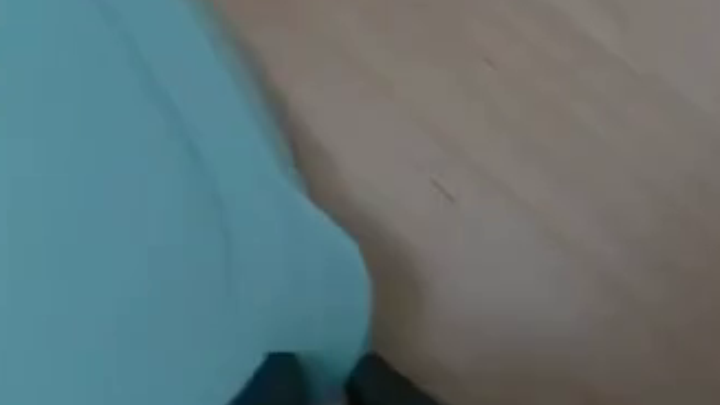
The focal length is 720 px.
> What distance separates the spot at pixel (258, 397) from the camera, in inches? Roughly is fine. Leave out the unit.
3
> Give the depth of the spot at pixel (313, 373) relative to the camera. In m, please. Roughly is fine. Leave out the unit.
0.12
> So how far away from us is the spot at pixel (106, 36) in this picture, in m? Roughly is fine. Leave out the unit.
0.15
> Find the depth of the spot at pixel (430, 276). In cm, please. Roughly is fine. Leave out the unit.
12
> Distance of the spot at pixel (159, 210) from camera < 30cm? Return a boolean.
true
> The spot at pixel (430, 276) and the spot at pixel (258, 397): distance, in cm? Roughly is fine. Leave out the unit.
4
